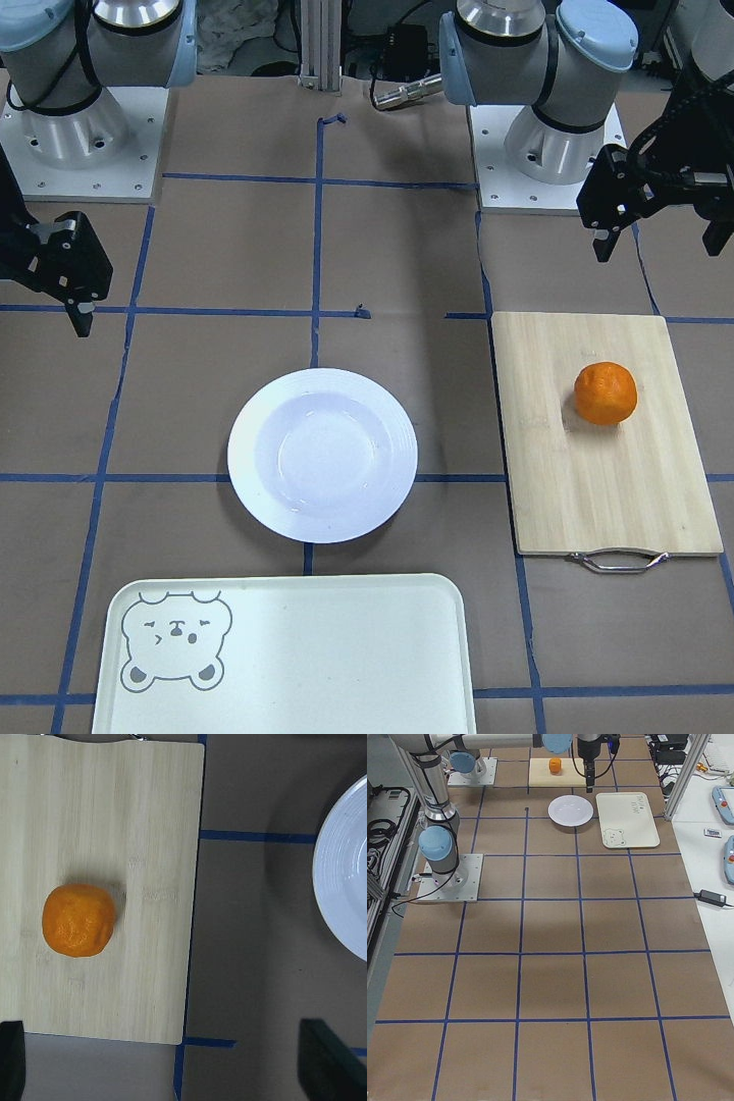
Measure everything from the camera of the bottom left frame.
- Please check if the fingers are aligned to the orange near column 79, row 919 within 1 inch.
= no
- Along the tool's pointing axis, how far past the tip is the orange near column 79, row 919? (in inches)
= 10.8
